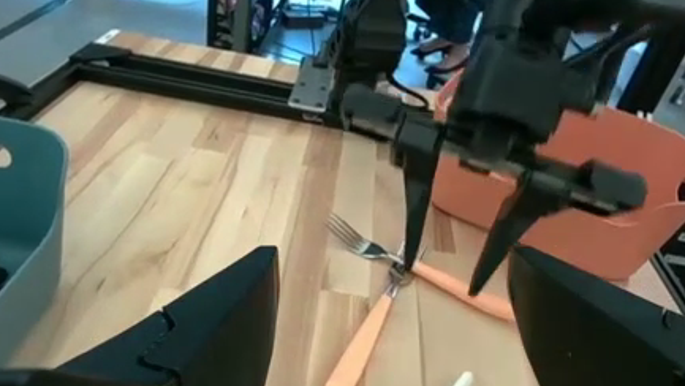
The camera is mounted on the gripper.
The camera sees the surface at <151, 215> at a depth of 48.5 cm.
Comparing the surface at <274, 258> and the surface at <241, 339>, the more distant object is the surface at <274, 258>.
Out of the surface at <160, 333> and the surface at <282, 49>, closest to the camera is the surface at <160, 333>.
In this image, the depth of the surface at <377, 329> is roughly 41.6 cm.
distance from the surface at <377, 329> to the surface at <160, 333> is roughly 36.3 cm
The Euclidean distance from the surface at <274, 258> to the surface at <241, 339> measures 2.5 cm.
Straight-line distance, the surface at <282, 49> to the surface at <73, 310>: 234.0 cm.
